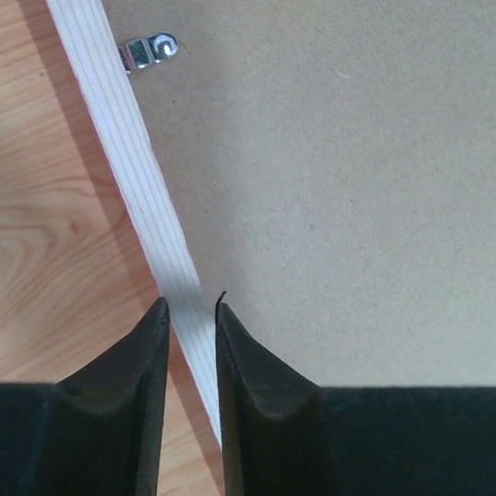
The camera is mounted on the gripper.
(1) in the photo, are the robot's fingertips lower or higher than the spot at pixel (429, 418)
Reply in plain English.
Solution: The robot's fingertips are higher in the photo.
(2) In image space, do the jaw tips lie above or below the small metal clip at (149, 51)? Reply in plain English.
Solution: The jaw tips appear below the small metal clip at (149, 51) in the picture.
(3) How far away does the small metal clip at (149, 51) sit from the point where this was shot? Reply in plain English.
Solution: Close to 13.7 centimeters.
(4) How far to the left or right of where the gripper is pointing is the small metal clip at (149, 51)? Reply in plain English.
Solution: Probably 1.4 centimeters to the left.
